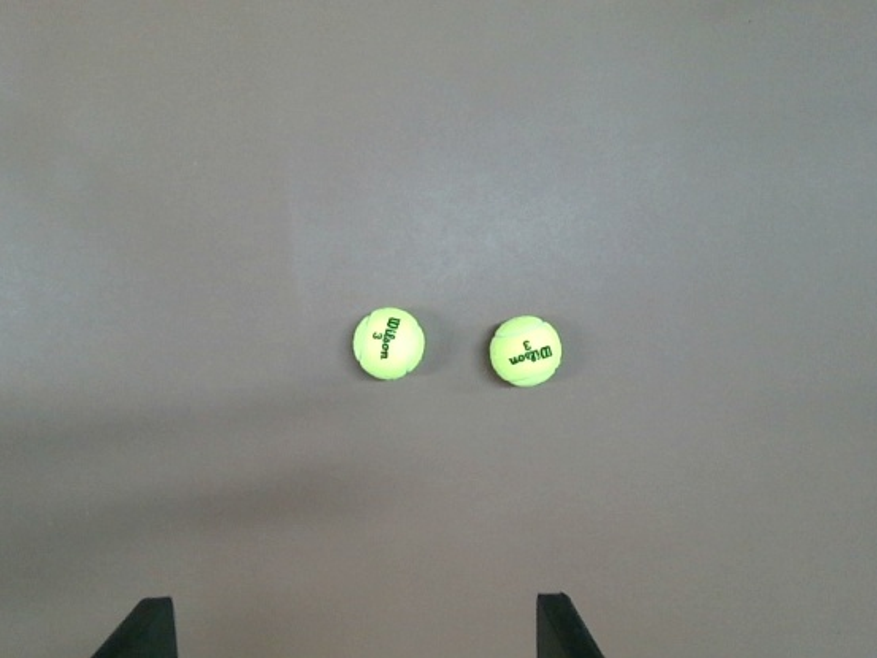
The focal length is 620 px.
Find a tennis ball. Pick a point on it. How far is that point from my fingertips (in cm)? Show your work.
Where the fingertips would meet: pixel (356, 606), depth: about 16.4 cm
Tennis ball: pixel (387, 341), depth: about 56.8 cm
Ahead = object depth - fingertip depth = 56.8 - 16.4 = 40.4 cm
Right of the fingertips: about 0.2 cm
Down from the fingertips: about -9.8 cm
Distance = sqrt(ahead^2 + right^2 + down^2) = sqrt(40.4^2 + 0.2^2 + (-9.8)^2) = 41.6 cm
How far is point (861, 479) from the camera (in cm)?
65.9
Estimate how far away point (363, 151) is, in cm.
60.2
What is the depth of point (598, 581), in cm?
67.0
